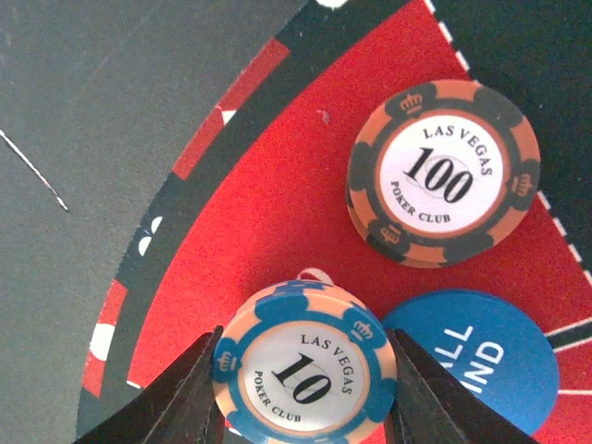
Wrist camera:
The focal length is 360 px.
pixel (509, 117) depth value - 3 in
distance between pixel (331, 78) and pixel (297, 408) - 3 in
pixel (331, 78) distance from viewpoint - 3 in
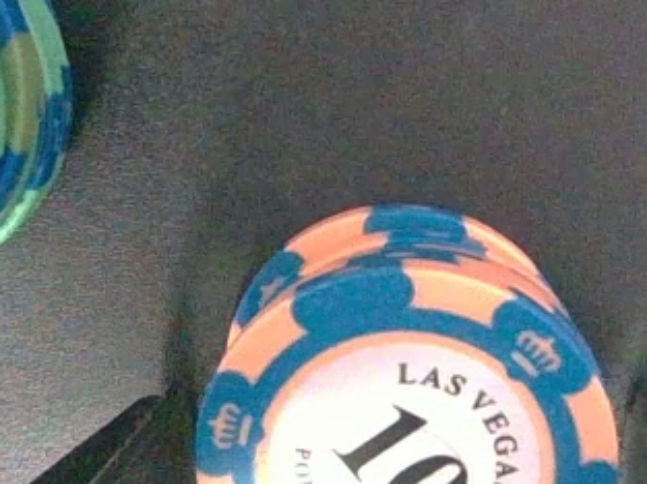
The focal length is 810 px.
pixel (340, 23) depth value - 3 in
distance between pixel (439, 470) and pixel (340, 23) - 2 in
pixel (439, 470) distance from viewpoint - 3 in
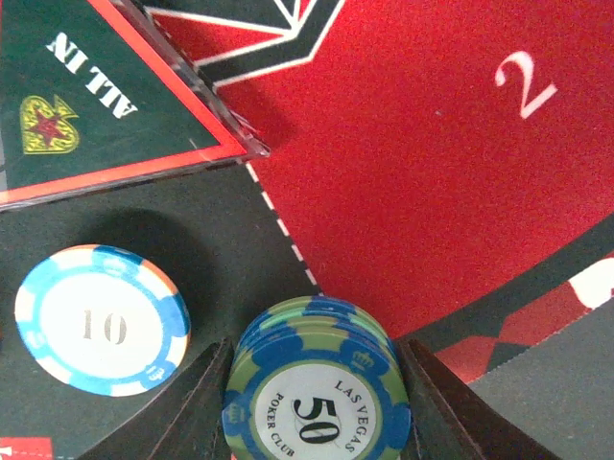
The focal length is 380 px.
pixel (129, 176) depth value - 3 in
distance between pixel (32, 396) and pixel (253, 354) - 3 in
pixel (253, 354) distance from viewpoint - 3 in
